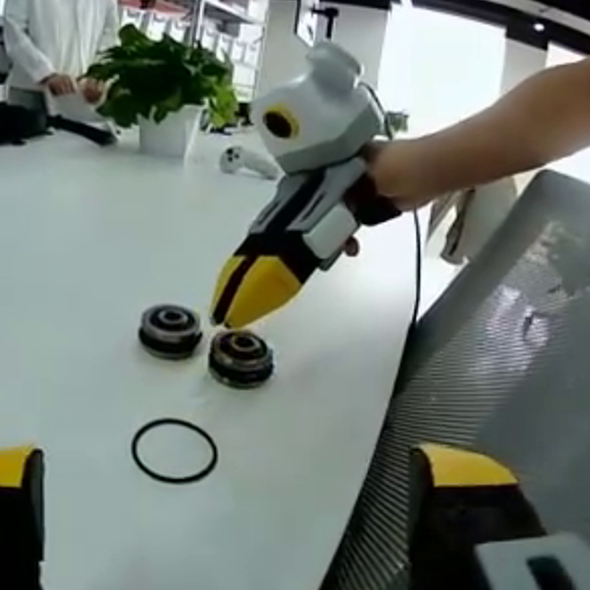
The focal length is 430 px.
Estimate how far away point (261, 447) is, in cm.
21.7
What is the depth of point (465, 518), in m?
0.071
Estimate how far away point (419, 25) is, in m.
4.681
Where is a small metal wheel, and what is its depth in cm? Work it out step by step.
Pixel: (170, 332)
Endpoints: (138, 332), (201, 332)
Size in pixels = 201 - 138 = 63 px
Actual size ≈ 4.2 cm
Distance from the camera = focal length * actual size / size in pixels = 430 * 4.2 / 63 = 28.7 cm
